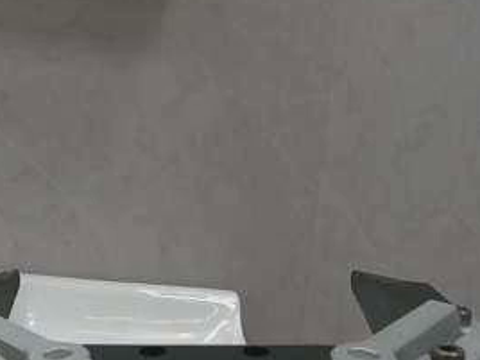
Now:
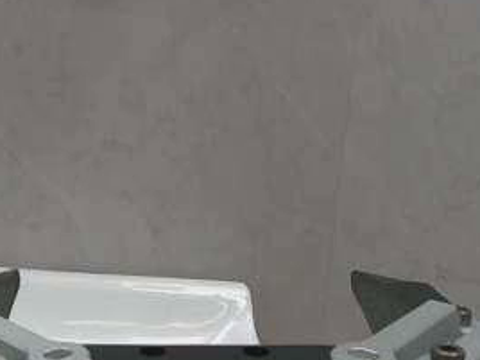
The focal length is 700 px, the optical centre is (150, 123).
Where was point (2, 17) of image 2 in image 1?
[43, 76]
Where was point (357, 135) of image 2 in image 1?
[329, 171]
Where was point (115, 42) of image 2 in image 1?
[132, 96]
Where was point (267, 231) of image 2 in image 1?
[255, 250]
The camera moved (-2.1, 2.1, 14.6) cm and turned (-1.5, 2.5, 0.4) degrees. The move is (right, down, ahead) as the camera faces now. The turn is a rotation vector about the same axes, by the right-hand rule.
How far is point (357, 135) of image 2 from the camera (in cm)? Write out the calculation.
In image 1: (329, 171)
Lens distortion: small
Corrected for the turn = (329, 171) rotated by (1.5, -2.5, -0.4) degrees = (297, 151)
Parallax in x = 297 - 357 = -60 px
Pixels from centre = 297 - 150 = 147 px
Depth = (focal length × move right - pixels from centre × move ahead) / parallax = (700 × (-2.1) - 147 × 14.6) / (-60) = (-1470 - 2146.2) / (-60) = -3616.2 / (-60) = 60.3 cm
